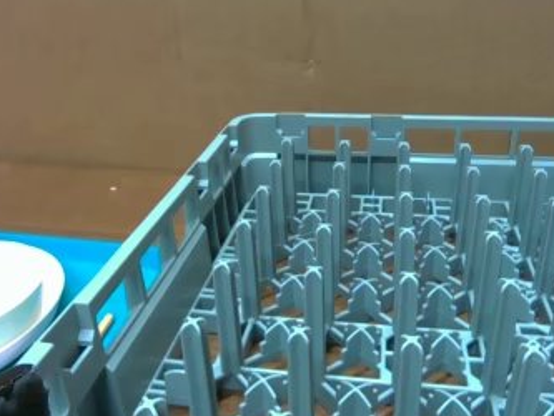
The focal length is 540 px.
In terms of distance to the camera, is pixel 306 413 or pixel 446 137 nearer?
pixel 306 413

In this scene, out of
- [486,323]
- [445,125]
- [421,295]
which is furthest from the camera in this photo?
[445,125]

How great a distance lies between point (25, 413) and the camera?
0.091m

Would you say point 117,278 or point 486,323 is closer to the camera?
point 117,278

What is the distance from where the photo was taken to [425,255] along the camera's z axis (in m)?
0.423

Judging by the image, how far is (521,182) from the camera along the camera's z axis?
1.537ft

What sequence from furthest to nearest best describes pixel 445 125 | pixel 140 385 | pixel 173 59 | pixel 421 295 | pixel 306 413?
pixel 173 59 > pixel 445 125 > pixel 421 295 > pixel 140 385 > pixel 306 413

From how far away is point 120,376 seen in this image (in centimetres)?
29.4

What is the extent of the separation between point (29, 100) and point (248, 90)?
296mm

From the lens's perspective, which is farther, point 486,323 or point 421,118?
point 421,118

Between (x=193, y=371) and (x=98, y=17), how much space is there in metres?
0.491

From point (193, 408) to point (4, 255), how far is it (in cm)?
22.2

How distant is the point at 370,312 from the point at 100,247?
251 mm

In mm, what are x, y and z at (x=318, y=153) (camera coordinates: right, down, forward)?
(42, -54, 540)

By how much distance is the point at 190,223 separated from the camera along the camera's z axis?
401 mm

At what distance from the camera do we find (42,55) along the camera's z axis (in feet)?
2.184

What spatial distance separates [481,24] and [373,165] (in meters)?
0.176

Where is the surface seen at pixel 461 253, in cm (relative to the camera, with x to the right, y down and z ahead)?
(15.4, 3.8, 44.1)

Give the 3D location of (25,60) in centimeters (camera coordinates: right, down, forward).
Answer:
(-30.9, -18.2, 67.5)

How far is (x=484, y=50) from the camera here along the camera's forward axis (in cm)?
53.0

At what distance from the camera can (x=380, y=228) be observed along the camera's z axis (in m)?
0.481

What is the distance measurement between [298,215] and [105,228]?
7.76 inches

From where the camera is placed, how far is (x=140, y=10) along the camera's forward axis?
1.992ft
